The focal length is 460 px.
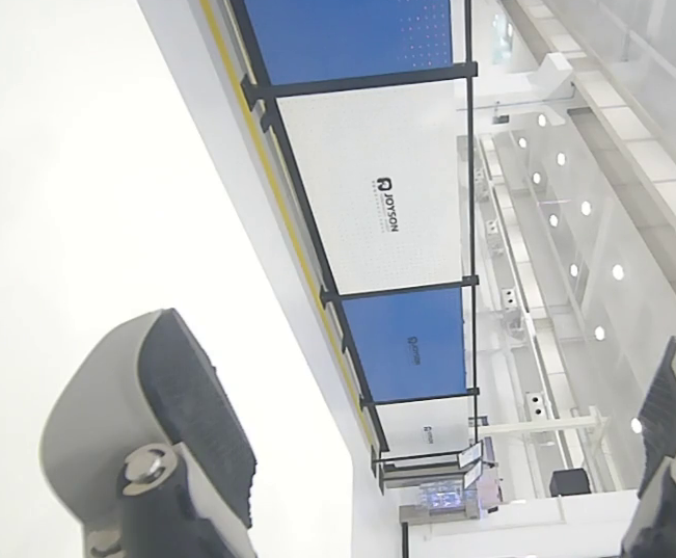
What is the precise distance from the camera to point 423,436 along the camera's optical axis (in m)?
3.109

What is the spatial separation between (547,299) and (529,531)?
3.369m

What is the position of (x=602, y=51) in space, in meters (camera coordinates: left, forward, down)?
(-3.753, 6.016, -3.187)

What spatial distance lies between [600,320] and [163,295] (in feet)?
20.361

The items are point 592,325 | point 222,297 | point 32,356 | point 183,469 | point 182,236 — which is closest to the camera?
point 183,469

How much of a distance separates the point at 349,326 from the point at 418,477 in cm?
134.2

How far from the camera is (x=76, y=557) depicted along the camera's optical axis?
277mm

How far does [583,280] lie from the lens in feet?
18.830

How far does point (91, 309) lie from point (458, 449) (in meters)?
3.246

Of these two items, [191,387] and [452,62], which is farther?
[452,62]

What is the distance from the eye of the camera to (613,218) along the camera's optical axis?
17.231 feet

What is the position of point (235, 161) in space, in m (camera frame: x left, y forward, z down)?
(0.361, 1.924, -0.444)

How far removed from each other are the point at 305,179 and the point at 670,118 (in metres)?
5.143

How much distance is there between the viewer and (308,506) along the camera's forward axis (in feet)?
2.162

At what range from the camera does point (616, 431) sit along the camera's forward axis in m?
4.410

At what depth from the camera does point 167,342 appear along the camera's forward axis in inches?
4.04

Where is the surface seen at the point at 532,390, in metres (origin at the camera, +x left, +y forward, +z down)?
(-2.310, 4.997, 1.314)

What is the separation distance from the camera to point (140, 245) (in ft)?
1.166

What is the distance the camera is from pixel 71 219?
29.5cm

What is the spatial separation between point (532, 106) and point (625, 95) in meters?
1.209

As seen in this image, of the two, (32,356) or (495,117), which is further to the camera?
(495,117)

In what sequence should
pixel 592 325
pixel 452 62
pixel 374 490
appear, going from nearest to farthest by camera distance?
pixel 452 62
pixel 374 490
pixel 592 325

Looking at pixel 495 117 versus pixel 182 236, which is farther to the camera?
pixel 495 117
